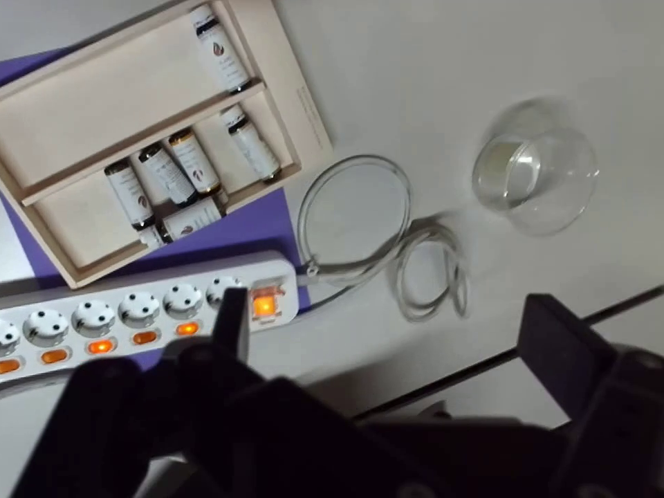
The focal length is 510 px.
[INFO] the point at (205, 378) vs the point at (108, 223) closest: The point at (205, 378).
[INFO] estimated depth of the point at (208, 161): 0.480m.
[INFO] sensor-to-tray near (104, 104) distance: 0.447m.
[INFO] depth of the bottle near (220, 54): 0.450m.
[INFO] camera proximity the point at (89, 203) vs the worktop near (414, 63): The point at (89, 203).
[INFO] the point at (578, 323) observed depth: 0.140m.
